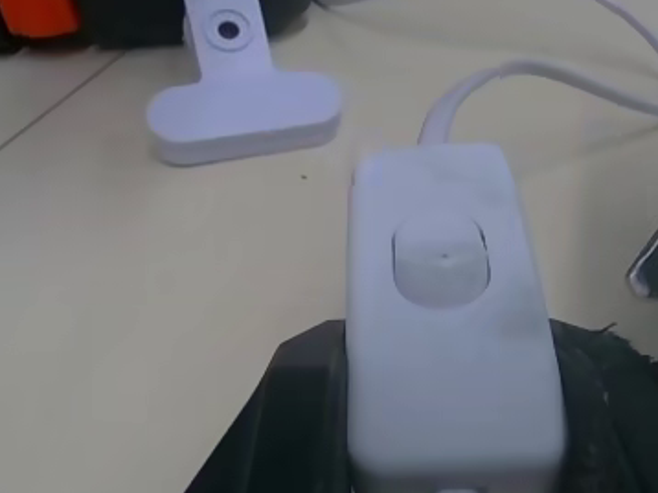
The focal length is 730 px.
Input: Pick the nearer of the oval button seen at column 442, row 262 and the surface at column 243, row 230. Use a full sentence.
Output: Between the oval button seen at column 442, row 262 and the surface at column 243, row 230, the one more in the foreground is the oval button seen at column 442, row 262.
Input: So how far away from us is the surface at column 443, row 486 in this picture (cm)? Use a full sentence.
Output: Seen from the camera, the surface at column 443, row 486 lies at a depth of 7.4cm.
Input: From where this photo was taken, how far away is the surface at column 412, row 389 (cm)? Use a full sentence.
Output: The surface at column 412, row 389 sits 7.7cm from the camera.
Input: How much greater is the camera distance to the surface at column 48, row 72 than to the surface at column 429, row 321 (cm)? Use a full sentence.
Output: The range offset of the surface at column 48, row 72 beyond the surface at column 429, row 321 is 26.7cm.
